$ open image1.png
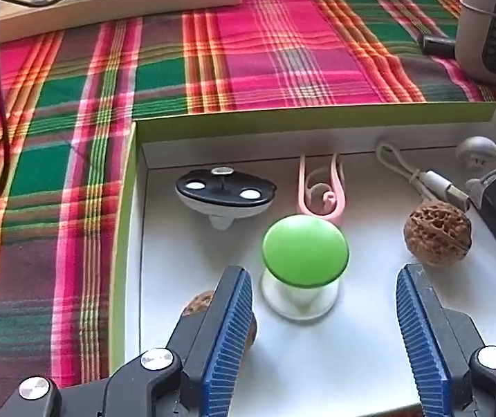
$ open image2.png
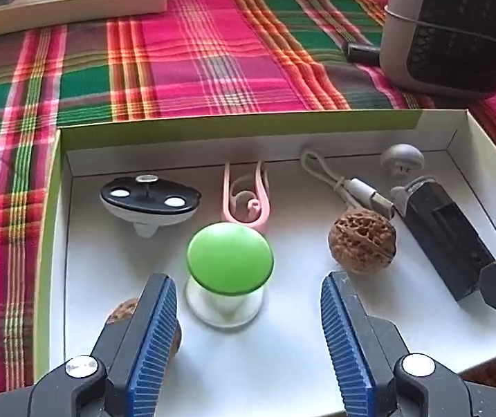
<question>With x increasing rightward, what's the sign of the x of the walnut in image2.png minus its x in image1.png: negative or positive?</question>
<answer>negative</answer>
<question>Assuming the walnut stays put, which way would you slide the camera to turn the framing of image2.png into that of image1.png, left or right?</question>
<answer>left</answer>
